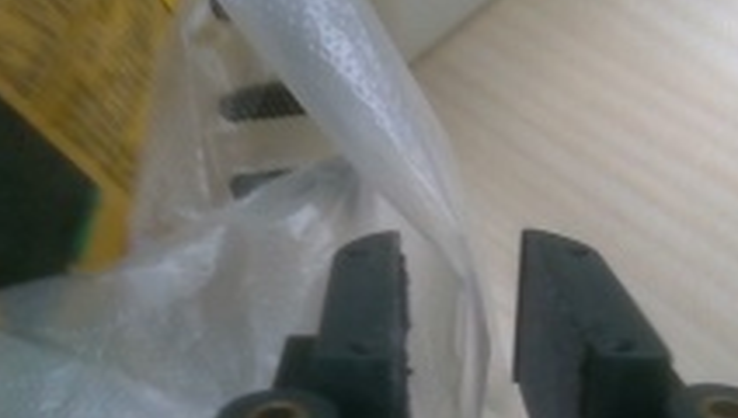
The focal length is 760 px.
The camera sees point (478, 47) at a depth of 217 millimeters.
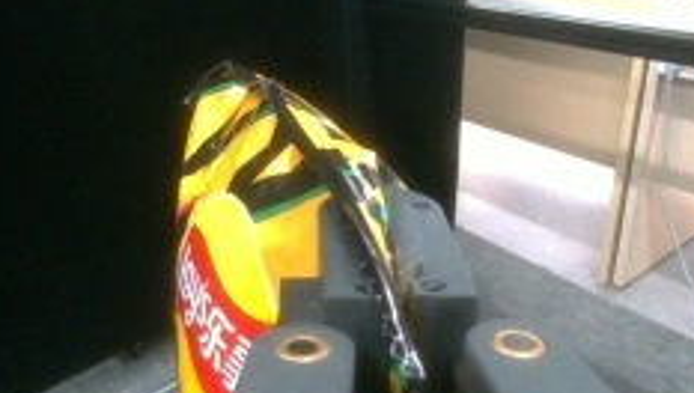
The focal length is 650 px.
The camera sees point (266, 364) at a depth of 69 millimeters.
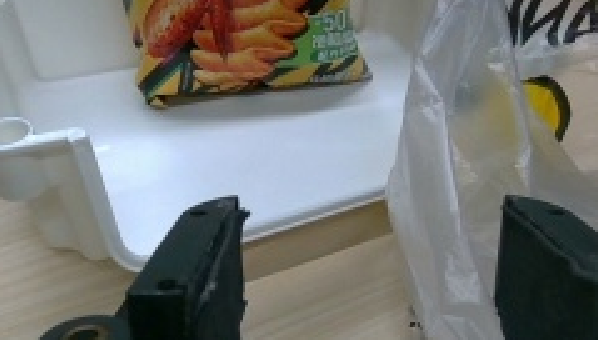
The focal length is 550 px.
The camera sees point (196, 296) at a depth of 74 millimeters.
